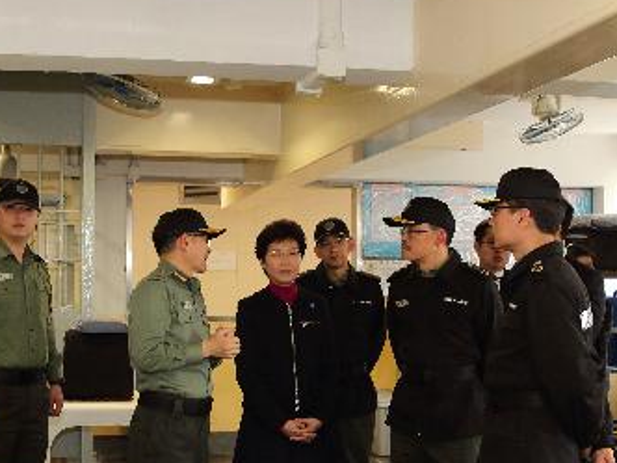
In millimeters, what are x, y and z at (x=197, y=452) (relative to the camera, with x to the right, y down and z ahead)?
(-399, 797, 3371)

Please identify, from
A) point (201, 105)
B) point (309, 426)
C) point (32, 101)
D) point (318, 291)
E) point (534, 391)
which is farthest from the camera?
point (201, 105)

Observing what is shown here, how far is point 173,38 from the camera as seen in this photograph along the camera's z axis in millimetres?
3907

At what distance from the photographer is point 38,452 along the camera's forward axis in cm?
393

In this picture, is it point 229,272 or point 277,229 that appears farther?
point 229,272

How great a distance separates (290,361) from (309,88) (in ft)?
4.13

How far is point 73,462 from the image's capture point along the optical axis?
604 centimetres

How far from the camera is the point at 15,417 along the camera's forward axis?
3.85 meters

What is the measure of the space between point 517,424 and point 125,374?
2943 mm

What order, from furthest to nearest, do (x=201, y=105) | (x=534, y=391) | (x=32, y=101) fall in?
(x=201, y=105) > (x=32, y=101) > (x=534, y=391)

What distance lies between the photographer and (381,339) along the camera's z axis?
4449mm

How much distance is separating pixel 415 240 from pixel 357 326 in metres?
0.69

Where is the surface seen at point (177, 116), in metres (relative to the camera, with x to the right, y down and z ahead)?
(-1.07, -0.93, 7.78)

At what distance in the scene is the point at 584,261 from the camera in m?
4.77

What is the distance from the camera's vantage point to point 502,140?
8767mm

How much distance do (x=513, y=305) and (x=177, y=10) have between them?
190 cm

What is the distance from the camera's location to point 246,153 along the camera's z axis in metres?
7.85

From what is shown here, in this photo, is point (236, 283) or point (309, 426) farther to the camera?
point (236, 283)

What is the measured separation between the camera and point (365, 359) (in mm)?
4324

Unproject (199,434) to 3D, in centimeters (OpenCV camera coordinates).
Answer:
(-39, 73, 338)

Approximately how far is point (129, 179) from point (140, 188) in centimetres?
20

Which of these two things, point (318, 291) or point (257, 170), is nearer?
point (318, 291)

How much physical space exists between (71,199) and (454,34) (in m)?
4.09
